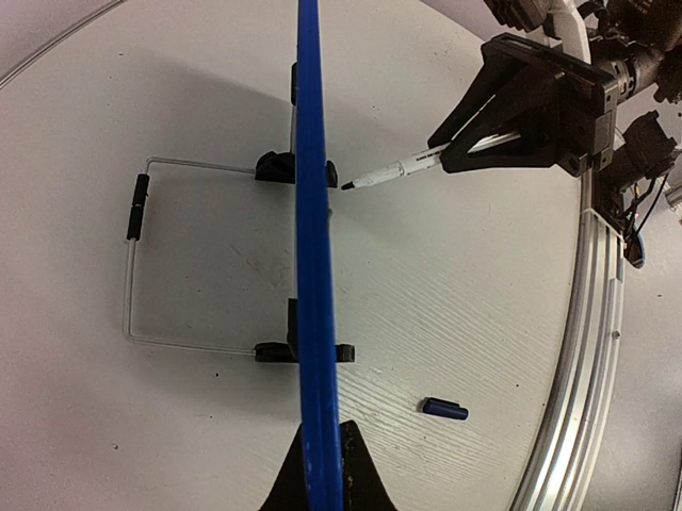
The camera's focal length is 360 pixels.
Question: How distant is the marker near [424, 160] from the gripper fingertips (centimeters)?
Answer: My estimate: 15.4 centimeters.

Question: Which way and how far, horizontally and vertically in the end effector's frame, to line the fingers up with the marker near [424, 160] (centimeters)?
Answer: It's 5.2 centimeters right and 4.8 centimeters up in the gripper's frame.

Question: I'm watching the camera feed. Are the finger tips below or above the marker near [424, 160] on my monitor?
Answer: The finger tips appear below the marker near [424, 160] in the photo.

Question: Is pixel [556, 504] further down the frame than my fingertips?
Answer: Yes.

